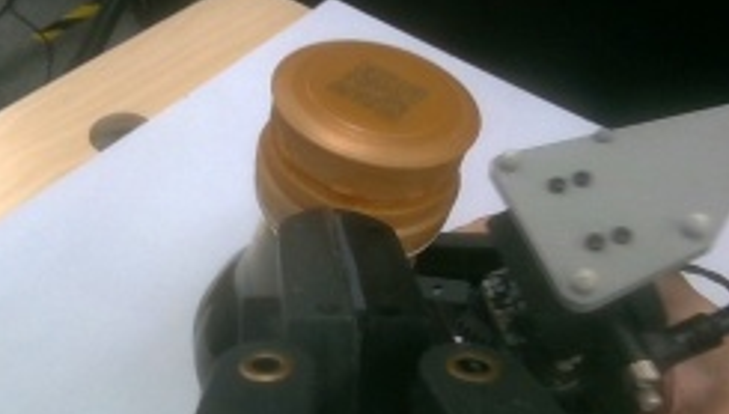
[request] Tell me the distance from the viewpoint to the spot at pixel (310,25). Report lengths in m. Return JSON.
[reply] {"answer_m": 0.57}
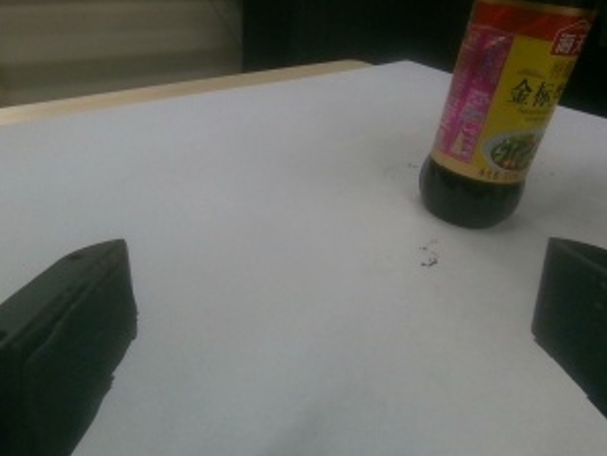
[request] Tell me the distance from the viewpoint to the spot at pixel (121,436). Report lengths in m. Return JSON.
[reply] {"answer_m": 0.15}
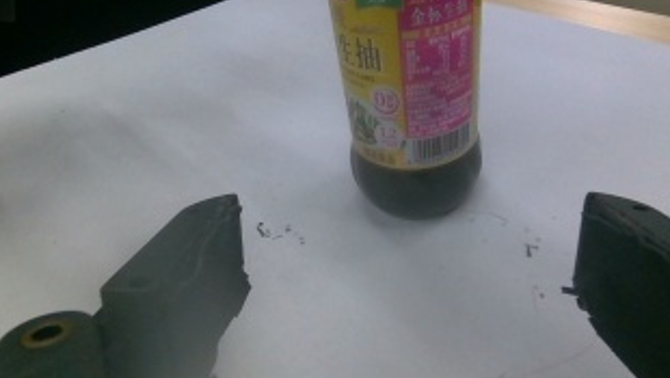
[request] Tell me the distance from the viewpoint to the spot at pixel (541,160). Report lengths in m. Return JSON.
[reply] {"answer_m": 0.25}
